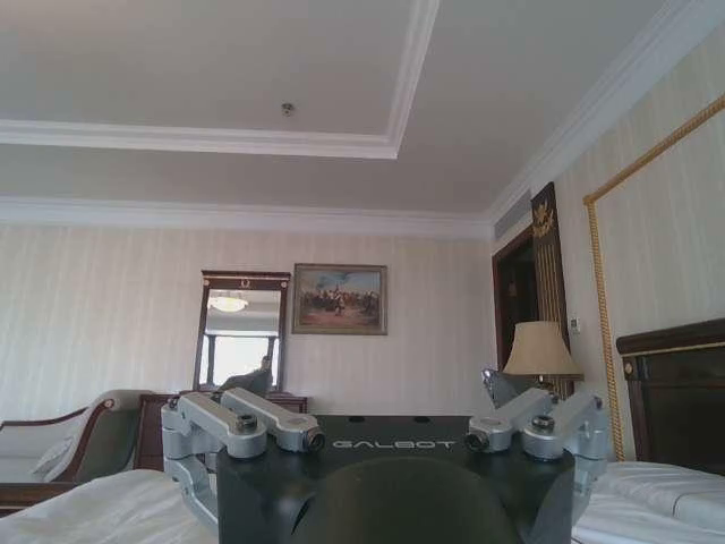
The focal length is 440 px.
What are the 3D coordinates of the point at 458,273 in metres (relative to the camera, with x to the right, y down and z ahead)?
(0.870, -0.016, 3.861)

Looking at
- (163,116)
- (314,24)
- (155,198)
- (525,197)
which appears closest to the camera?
(314,24)

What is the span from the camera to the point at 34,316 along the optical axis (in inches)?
139.17

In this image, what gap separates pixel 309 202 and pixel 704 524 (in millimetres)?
3172

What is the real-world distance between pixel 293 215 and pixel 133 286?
145.6 cm

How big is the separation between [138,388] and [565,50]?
3602 millimetres

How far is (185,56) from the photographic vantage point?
2288 millimetres

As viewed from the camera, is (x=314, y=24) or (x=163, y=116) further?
(x=163, y=116)

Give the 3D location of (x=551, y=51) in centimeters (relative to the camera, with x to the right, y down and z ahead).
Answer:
(91.5, -106.3, 208.8)

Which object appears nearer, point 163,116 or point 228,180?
point 163,116

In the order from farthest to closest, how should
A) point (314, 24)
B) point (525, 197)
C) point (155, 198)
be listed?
point (155, 198) → point (525, 197) → point (314, 24)

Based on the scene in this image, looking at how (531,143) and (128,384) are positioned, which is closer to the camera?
(531,143)

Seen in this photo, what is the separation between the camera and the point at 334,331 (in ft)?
12.03

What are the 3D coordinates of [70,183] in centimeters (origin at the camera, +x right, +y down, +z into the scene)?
(-224.5, -72.4, 343.8)

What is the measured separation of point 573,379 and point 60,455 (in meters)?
3.10

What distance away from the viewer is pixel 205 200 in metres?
3.71

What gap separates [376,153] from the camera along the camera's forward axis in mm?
3012

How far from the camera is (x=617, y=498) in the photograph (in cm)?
101.2

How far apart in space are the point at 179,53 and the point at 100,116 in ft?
2.91

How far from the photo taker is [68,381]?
3.43 m

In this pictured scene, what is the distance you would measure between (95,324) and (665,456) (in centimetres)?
380.9

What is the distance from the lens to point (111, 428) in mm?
2868

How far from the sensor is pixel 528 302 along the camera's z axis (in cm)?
362.0
